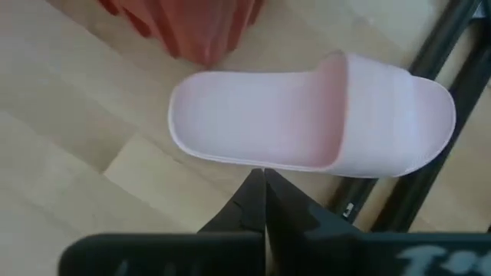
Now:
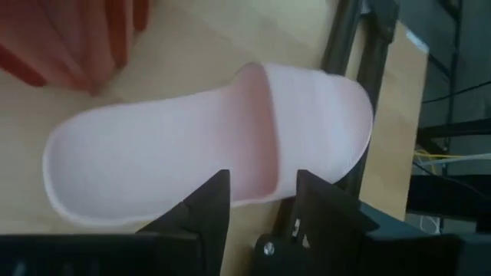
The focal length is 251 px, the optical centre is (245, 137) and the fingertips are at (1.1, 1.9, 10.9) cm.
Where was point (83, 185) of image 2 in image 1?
[192, 125]
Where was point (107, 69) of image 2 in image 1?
[222, 51]
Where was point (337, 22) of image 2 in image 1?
[439, 25]
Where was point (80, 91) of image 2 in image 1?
[200, 65]
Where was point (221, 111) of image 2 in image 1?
[303, 93]
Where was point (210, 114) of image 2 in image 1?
[293, 94]
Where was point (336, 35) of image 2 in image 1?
[434, 38]
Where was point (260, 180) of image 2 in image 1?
[320, 156]
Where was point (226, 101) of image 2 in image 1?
[309, 85]
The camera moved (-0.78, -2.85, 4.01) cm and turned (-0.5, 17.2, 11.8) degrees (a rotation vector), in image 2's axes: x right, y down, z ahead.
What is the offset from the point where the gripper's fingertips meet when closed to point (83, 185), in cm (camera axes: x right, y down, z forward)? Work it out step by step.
In image 1: (192, 125)
Lens distortion: small
With the camera's turn undone = (192, 125) rotated by (0.5, -17.2, -11.8) degrees = (104, 142)
Parallax in y = 142 − 185 = -43 px
Pixels from centre = 142 − 137 = 5 px
Depth = (focal length × move down − pixels from centre × move ahead) ÷ parallax = (251 × (-2.85) − 5 × 4.01) ÷ (-43) = (-715.35 − 20.05) ÷ (-43) = -735.4 ÷ (-43) = 17.1 cm
Right of the camera ≈ -11.2 cm
Down from the camera ≈ 3.3 cm
From the fingertips = (right, down, depth) − fingertips = (-11.2, 3.3, 17.1) − (1.1, 1.9, 10.9) = (-12.3, 1.4, 6.2) cm
Would the fingertips close on that exact spot? no
